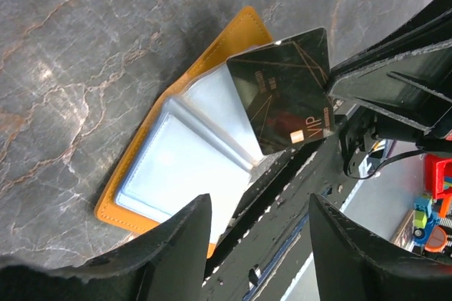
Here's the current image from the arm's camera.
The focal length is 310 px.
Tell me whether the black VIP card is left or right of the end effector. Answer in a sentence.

With respect to the fingers, the black VIP card is located on the right.

